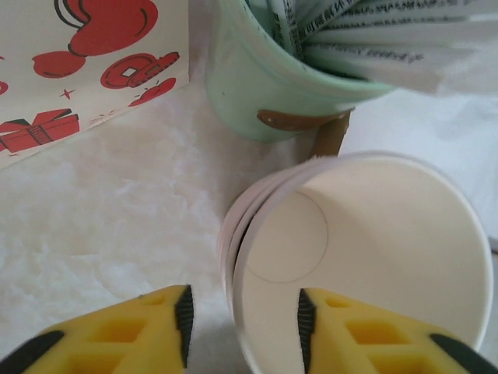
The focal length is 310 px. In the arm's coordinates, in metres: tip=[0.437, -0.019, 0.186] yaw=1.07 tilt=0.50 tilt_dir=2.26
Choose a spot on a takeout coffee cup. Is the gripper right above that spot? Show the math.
Takeout coffee cup: at (397, 252)
Spot straight below the gripper: (205, 231)
Offset right in the picture ~ 0.080 m
Offset up in the picture ~ 0.005 m (measured parallel to the ground, though from here the point appears below the landing spot)
Picture right, in the arm's axes = (cos(yaw), sin(yaw)) = (cos(1.07), sin(1.07)) = (0.480, 0.877)
Picture up, in the arm's axes = (-sin(yaw), cos(yaw)) = (-0.877, 0.480)
Move = offset right * picture right + offset up * picture up = 0.080 * (0.480, 0.877) + 0.005 * (-0.877, 0.480) = (0.034, 0.073) m
New position = tip + move = (0.437, -0.019) + (0.034, 0.073) = (0.471, 0.054) m
Length of the move = sqrt(0.034**2 + 0.073**2) = 0.081 m
Lined up (within 0.02 m)? 0.081 >= 0.02, so no
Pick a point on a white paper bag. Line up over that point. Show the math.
White paper bag: at (82, 61)
Spot straight below the gripper: (205, 231)
Offset right in the picture ~ -0.067 m
Offset up in the picture ~ 0.096 m
Picture right, in the arm's axes = (cos(yaw), sin(yaw)) = (cos(1.07), sin(1.07)) = (0.480, 0.877)
Picture up, in the arm's axes = (-sin(yaw), cos(yaw)) = (-0.877, 0.480)
Move = offset right * picture right + offset up * picture up = -0.067 * (0.480, 0.877) + 0.096 * (-0.877, 0.480) = (-0.116, -0.013) m
New position = tip + move = (0.437, -0.019) + (-0.116, -0.013) = (0.321, -0.032) m
Length of the move = sqrt((-0.116)**2 + (-0.013)**2) = 0.117 m
Lined up before moving (within 0.02 m)? 0.117 >= 0.02, so no
